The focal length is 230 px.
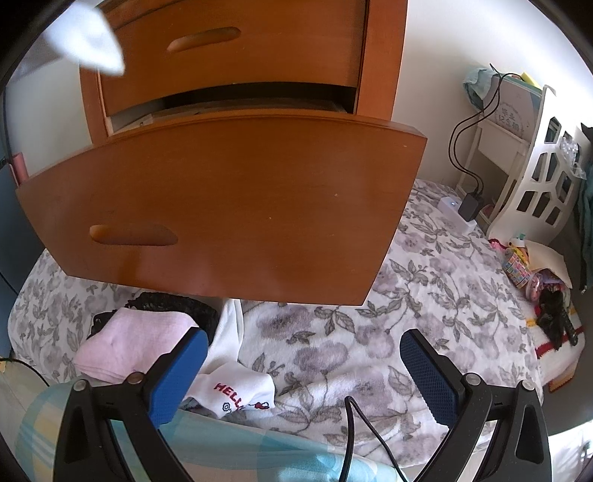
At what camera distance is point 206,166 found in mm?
109

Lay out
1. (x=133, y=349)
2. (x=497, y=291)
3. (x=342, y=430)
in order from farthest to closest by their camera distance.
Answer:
(x=497, y=291) → (x=342, y=430) → (x=133, y=349)

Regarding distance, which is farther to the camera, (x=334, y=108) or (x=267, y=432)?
(x=334, y=108)

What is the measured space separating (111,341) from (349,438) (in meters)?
0.271

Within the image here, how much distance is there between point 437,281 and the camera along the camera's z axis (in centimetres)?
36.3

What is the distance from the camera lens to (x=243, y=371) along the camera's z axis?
202mm

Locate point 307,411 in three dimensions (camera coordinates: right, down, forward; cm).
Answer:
(1.3, 19.9, 21.7)

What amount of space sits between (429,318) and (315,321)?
18.6cm

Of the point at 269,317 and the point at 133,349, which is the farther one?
the point at 269,317

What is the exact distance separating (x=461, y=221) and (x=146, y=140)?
0.620 metres

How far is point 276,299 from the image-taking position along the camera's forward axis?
18.7 cm

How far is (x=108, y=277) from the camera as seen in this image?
0.609 ft

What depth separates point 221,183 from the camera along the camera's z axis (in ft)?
0.383

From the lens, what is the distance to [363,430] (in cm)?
19.3

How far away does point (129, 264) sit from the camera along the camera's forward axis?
0.168m

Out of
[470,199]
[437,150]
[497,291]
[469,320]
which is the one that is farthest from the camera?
[437,150]

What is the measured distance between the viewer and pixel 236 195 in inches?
4.79

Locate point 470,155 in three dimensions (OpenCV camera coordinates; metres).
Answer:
(0.574, -0.300, 0.571)

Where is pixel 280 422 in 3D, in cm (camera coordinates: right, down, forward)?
(-2.0, 20.8, 20.4)

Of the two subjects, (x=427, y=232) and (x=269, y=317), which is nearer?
(x=269, y=317)

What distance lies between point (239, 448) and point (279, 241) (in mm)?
156

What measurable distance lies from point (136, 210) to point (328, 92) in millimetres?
367

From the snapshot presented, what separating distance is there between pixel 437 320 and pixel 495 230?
376mm
